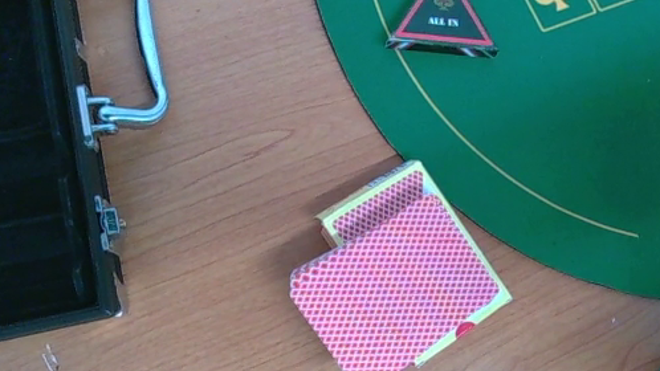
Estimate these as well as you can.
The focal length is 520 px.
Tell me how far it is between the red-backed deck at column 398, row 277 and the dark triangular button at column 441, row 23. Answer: 16.1cm
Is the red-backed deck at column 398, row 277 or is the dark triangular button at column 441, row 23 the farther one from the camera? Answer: the dark triangular button
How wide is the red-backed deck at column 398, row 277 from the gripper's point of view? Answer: 9.0cm
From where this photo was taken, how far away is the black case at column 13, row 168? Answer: 25.4cm
